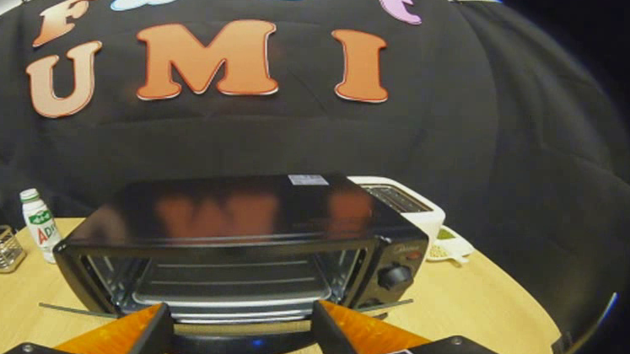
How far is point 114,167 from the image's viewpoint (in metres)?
0.705

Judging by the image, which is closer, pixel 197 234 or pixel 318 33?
pixel 197 234

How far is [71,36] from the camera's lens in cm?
51.1

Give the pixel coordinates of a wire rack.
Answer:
(233, 289)

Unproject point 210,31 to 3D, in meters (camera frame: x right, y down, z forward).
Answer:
(-0.255, -0.493, 0.649)

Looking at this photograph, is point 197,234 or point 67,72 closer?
point 197,234

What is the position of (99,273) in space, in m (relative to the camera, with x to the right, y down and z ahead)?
(-0.213, 0.109, 0.199)

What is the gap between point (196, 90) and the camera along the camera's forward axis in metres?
0.698

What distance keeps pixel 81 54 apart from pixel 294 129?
0.746m

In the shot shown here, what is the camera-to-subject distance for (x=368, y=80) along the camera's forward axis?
80.1 centimetres

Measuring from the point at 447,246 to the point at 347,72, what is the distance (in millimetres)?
601

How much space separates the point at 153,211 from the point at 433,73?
95.2 cm

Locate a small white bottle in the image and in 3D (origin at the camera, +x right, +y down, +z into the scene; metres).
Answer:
[38, 224], at (-0.501, 0.082, 0.310)

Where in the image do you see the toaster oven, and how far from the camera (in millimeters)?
[241, 249], 203 millimeters

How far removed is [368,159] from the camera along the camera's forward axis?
884 mm

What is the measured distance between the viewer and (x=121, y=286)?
0.773 feet

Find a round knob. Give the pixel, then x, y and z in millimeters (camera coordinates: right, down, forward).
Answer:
(394,276), at (82, 105, 244)

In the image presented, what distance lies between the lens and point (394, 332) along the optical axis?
101mm

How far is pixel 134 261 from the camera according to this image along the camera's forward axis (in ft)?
0.948

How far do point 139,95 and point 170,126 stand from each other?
0.497ft

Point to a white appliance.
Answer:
(410, 201)

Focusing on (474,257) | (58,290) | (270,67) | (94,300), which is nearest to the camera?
(94,300)
